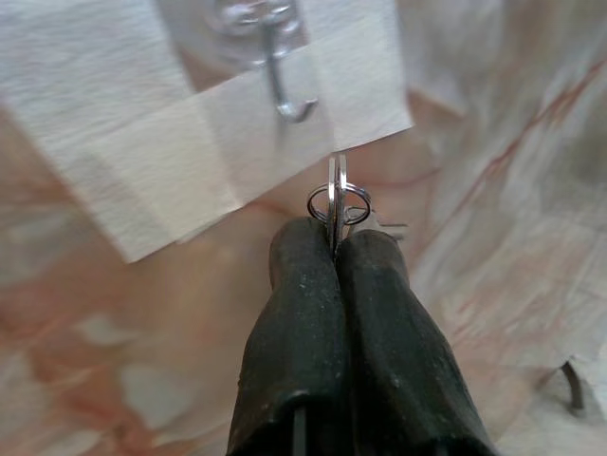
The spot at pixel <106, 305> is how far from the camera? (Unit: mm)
about 108 mm

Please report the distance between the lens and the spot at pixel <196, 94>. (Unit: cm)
about 9.6 cm

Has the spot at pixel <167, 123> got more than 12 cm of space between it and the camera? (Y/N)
N

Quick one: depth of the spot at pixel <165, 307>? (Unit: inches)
about 4.7 in

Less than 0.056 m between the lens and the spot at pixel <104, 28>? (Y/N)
N

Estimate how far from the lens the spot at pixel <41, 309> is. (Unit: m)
about 0.098 m

